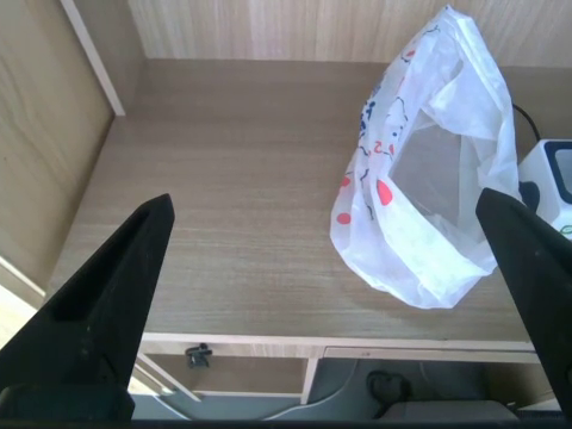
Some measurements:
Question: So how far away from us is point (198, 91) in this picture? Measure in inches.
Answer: 24.0

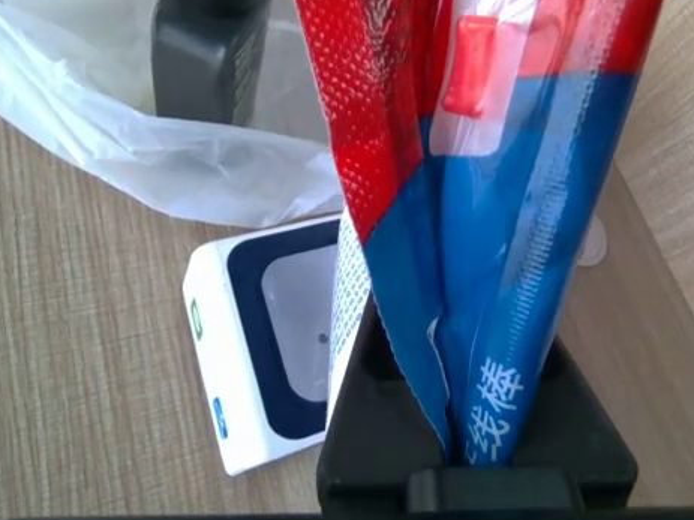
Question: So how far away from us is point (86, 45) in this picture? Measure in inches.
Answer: 10.5

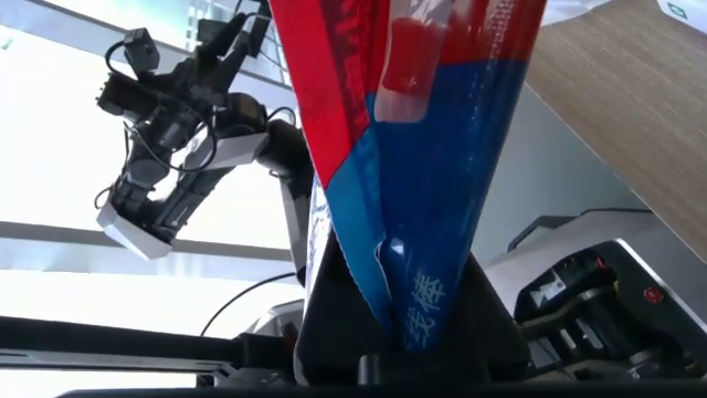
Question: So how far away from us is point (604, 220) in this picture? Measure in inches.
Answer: 34.3

